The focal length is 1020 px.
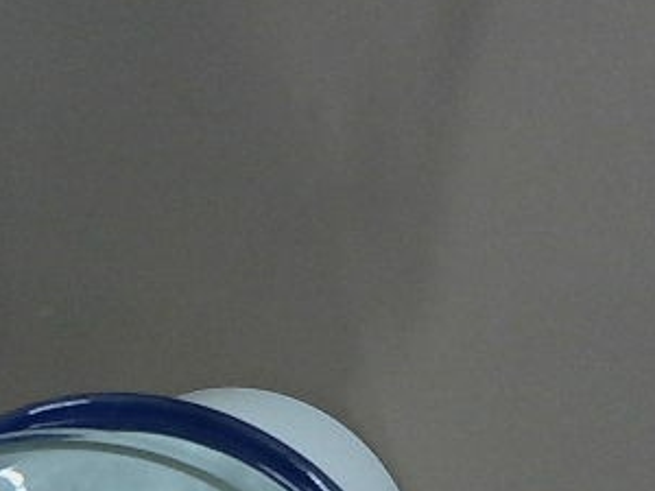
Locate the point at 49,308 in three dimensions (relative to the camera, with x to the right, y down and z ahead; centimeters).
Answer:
(-8.8, 2.0, 31.8)

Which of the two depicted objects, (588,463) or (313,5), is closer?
(588,463)

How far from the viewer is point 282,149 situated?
31.6 cm

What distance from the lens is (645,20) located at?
0.303m

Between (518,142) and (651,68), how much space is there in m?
0.044

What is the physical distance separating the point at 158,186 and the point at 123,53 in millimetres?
44

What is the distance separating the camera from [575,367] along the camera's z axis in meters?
0.300

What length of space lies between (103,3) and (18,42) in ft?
0.099

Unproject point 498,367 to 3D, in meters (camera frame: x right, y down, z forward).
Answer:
(0.051, 0.037, 0.304)

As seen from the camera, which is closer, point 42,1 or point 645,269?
point 645,269

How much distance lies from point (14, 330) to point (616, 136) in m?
0.194

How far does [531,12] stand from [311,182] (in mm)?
84

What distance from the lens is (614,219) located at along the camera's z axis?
30.2 cm

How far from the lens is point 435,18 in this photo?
12.37 inches

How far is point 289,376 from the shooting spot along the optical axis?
0.310 meters

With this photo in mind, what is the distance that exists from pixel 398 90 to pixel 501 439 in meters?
0.110

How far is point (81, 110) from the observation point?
1.056ft

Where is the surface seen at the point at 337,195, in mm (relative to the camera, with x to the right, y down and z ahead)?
(3, -15, 314)

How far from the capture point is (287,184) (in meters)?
0.316

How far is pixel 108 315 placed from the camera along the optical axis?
0.316m

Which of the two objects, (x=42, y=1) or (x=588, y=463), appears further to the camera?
(x=42, y=1)
